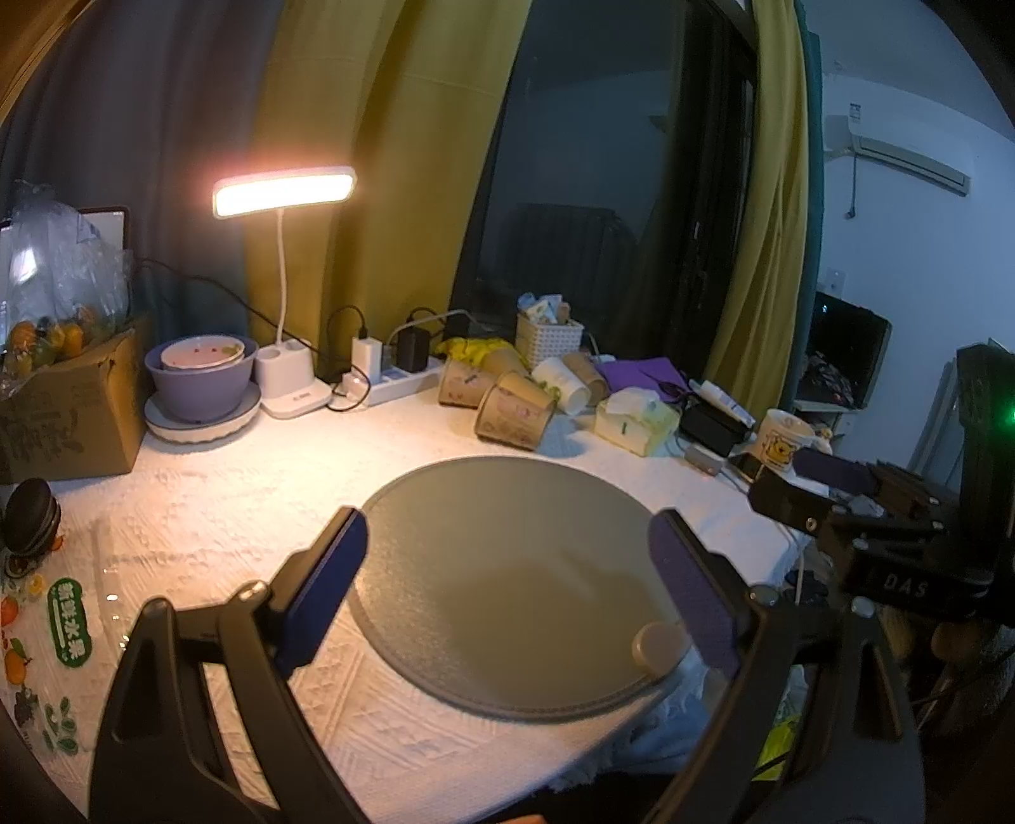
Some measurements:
will need to grip the brown paper cup near <509, 419>, how wide is it
(in centimetres)
=> 8.5 centimeters
Along the viewing direction, how far away is the brown paper cup near <509, 419> (centimetres)?
=> 48.1 centimeters
Give the 3D distance separating the white plate near <174, 430> and the brown paper cup near <509, 419>. (in centimetres)
=> 41.5 centimeters
